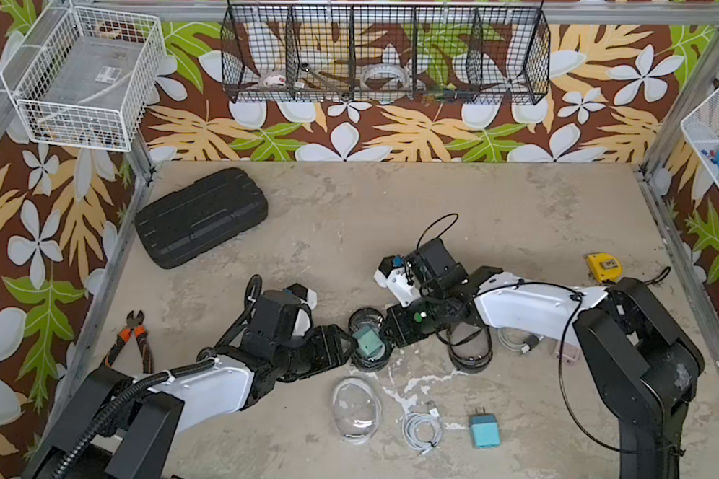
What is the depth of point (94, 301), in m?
1.065
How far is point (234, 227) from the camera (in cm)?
107.4
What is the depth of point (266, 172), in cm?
123.6
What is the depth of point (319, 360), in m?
0.816
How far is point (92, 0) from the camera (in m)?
0.939
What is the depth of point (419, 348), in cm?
94.7
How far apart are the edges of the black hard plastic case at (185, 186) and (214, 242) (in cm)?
14.4
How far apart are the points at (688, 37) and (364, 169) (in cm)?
70.5
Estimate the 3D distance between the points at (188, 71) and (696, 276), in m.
1.134
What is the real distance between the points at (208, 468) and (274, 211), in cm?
52.4
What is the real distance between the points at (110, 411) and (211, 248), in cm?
60.2
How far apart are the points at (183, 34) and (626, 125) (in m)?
0.959
